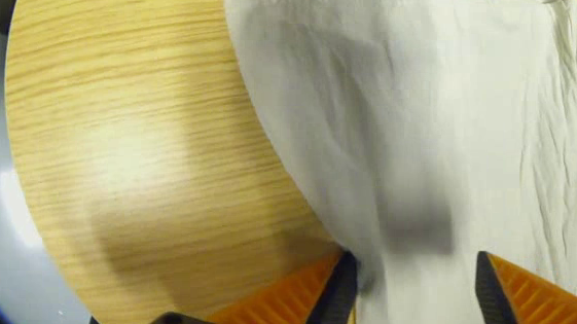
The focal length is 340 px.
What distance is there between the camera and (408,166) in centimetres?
15.6

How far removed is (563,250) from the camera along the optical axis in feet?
0.686

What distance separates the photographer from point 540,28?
17.2 cm

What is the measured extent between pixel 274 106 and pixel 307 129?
1.8 centimetres

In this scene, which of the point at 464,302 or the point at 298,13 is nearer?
the point at 298,13

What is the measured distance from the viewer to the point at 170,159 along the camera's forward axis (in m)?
0.131

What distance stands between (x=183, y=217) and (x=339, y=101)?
0.090m

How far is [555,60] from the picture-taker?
0.594 ft

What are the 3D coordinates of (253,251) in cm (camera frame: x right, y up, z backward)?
(-1.8, -4.4, -14.3)

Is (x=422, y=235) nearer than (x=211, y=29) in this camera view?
No

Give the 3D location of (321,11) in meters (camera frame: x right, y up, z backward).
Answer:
(0.011, 0.076, -0.136)

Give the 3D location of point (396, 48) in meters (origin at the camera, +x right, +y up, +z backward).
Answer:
(0.051, 0.064, -0.148)

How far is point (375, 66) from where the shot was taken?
0.480 feet

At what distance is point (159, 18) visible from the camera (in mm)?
121

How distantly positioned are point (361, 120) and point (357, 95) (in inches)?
0.54

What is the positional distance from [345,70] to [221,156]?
70 mm

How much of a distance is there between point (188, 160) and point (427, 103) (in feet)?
0.395

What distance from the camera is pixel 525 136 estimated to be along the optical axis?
17.9 cm

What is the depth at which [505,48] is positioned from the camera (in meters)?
0.166
